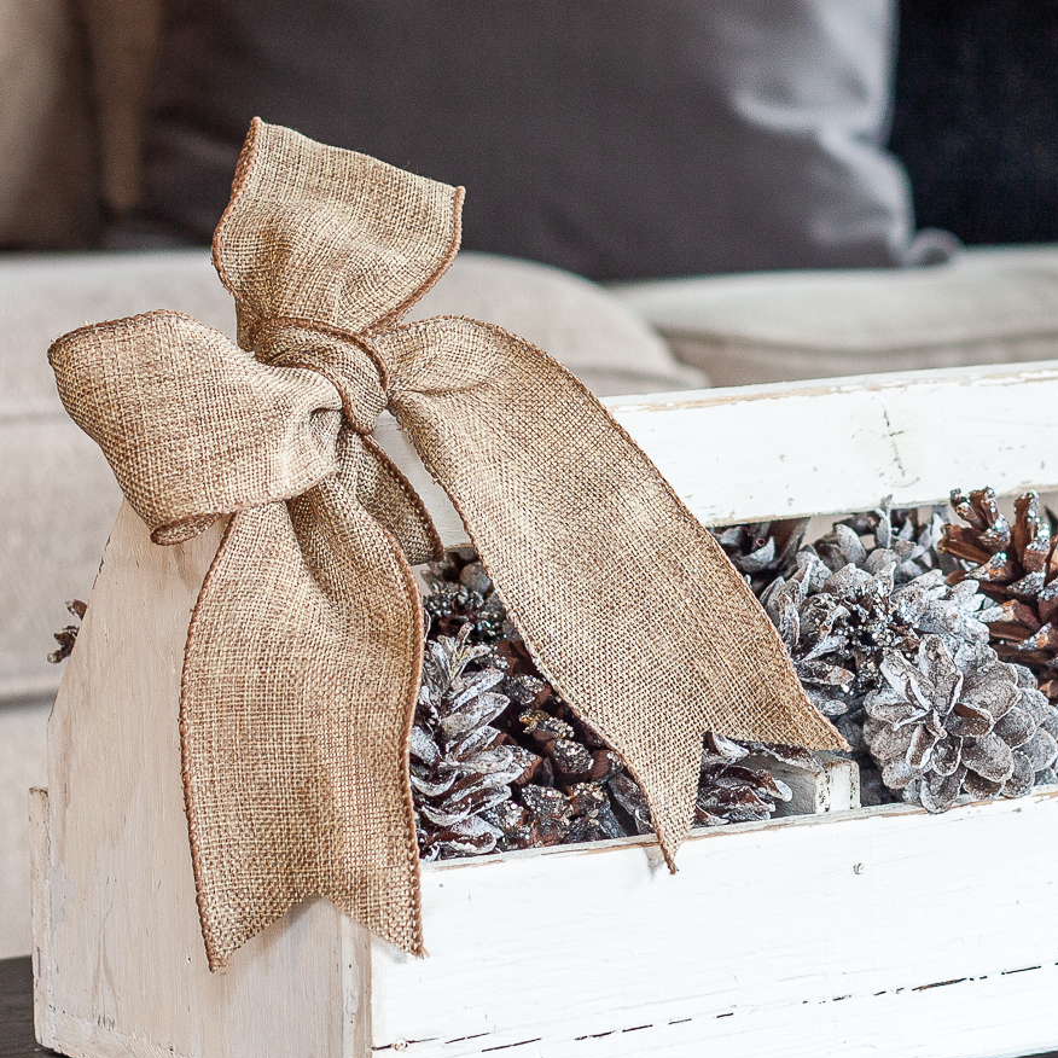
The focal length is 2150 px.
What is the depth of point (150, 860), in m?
0.609
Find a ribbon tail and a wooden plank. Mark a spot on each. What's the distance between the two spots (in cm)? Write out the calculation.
Ribbon tail: pixel (598, 558), depth ~ 60.2 cm
Wooden plank: pixel (149, 887), depth ~ 61.1 cm
Offset across the image ~ 15.8 cm
Depth offset = 61.1 - 60.2 = 0.9 cm
Total distance = sqrt(offset across the image**2 + depth offset**2) = sqrt(15.8**2 + 0.9**2) = 15.8 cm
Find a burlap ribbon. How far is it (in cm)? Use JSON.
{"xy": [364, 532], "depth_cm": 58.8}
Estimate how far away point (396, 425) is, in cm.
60.5
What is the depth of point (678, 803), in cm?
58.9
